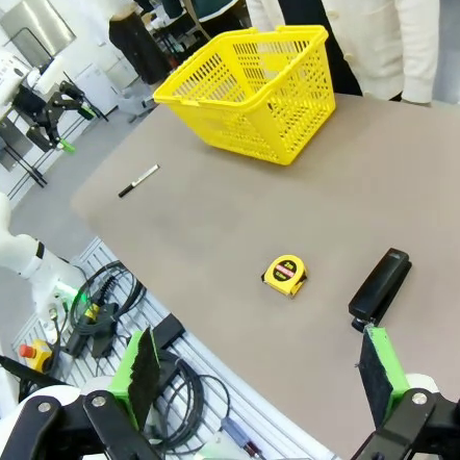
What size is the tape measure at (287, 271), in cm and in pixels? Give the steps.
Real span ≈ 6.1 cm
Edge pixels: (275, 290), (298, 257)
Span in pixels = √((298 − 275)² + (290 − 257)²) = 40 px
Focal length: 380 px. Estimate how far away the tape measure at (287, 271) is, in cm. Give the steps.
Distance = focal length × real span ÷ span in pixels = 380 × 6.1 ÷ 40 = 58.0 cm
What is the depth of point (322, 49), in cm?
65.8
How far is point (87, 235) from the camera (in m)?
2.717
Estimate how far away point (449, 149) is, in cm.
58.7
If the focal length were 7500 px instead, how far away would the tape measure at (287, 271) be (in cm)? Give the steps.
Distance = focal length × real span ÷ span in pixels = 7500 × 6.1 ÷ 40 = 1143.8 cm
